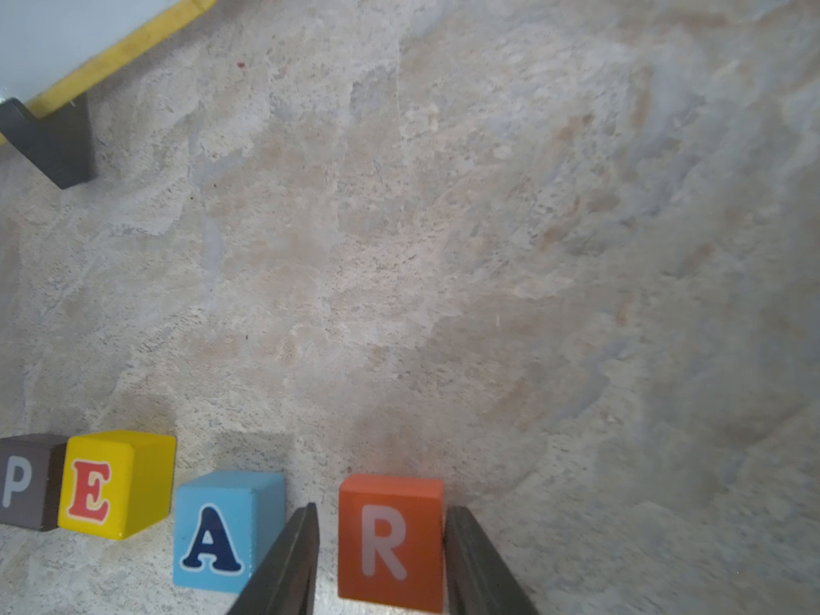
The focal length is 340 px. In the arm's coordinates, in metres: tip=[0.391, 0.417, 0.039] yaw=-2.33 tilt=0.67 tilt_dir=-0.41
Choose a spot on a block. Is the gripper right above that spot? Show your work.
Block: pixel (391, 509)
Spot straight below the gripper: (382, 523)
Error right in the picture ≈ 0.004 m
Error up in the picture ≈ 0.006 m
Picture right, in the arm's axes = (cos(yaw), sin(yaw)) = (cos(-2.33), sin(-2.33)) = (-0.688, -0.725)
Picture up, in the arm's axes = (-sin(yaw), cos(yaw)) = (0.725, -0.688)
Move = error right × picture right + error up × picture up = 0.004 × (-0.688, -0.725) + 0.006 × (0.725, -0.688) = (0.002, -0.007) m
Goal = tip + move = (0.391, 0.417) + (0.002, -0.007) = (0.393, 0.410) m
Distance to move = √(0.002² + (-0.007)²) = 0.007 m
Lined up (within 0.02 m)? 0.007 < 0.02, so yes
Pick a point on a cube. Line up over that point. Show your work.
Cube: pixel (230, 507)
Spot straight below the gripper: (382, 523)
Error right in the picture ≈ -0.050 m
Error up in the picture ≈ -0.001 m
Picture right, in the arm's axes = (cos(yaw), sin(yaw)) = (cos(-2.33), sin(-2.33)) = (-0.688, -0.725)
Picture up, in the arm's axes = (-sin(yaw), cos(yaw)) = (0.725, -0.688)
Move = error right × picture right + error up × picture up = -0.050 × (-0.688, -0.725) + (-0.001) × (0.725, -0.688) = (0.034, 0.037) m
Goal = tip + move = (0.391, 0.417) + (0.034, 0.037) = (0.425, 0.454) m
Distance to move = √(0.034² + 0.037²) = 0.050 m
Lined up before the move (within 0.02 m)? 0.050 ≥ 0.02, so no
